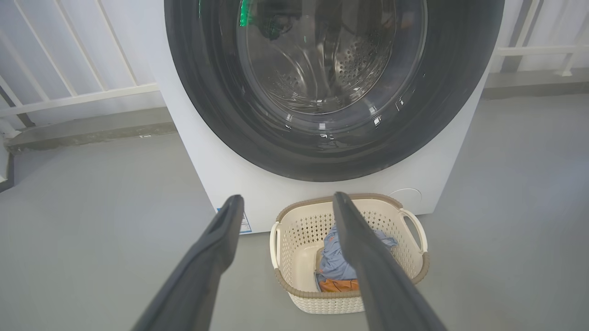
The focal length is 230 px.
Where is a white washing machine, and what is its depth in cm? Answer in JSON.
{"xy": [322, 88], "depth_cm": 44.6}
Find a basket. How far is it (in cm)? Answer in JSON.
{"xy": [303, 224], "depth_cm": 56.3}
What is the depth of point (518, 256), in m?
0.50
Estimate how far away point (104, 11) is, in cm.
94.7
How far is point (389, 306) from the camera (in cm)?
5.9
